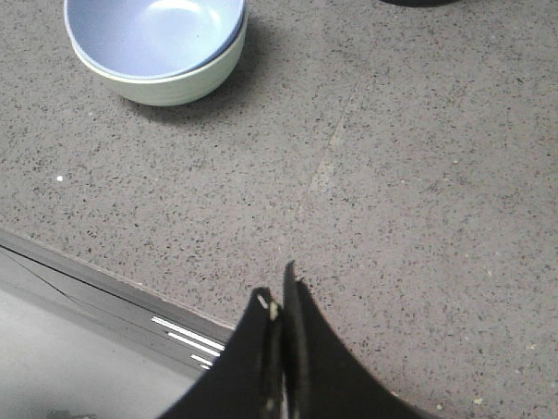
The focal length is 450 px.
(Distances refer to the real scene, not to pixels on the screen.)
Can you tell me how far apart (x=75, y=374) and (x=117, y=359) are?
10.6 cm

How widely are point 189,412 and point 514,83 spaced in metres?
0.38

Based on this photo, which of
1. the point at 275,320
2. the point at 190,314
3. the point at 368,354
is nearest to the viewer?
the point at 275,320

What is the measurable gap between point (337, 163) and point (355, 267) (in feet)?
0.27

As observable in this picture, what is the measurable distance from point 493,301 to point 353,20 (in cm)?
26.5

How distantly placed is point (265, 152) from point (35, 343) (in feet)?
3.61

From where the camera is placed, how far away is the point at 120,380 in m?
1.12

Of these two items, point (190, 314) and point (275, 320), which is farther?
point (190, 314)

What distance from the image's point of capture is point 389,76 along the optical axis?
1.220 ft

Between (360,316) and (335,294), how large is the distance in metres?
0.02

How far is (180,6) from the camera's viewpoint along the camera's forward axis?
39.2cm

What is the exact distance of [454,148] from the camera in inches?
13.21

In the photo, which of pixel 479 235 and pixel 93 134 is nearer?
pixel 479 235

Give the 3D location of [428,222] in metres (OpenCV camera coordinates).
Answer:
(0.101, 0.009, 0.309)

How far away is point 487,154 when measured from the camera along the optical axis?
33.1 centimetres

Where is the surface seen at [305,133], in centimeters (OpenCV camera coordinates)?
(2.0, -5.9, 34.9)

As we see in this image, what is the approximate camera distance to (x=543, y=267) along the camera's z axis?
0.29 m

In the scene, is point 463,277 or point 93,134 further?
point 93,134

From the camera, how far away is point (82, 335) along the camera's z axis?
1177 mm

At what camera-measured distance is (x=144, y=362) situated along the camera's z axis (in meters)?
1.13

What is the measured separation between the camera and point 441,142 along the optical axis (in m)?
0.34

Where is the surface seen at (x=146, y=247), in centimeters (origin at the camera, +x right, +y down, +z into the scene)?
(-9.1, 2.6, 31.1)

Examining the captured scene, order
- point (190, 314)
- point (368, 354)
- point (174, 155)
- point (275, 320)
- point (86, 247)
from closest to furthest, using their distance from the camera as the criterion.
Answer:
point (275, 320) → point (368, 354) → point (190, 314) → point (86, 247) → point (174, 155)
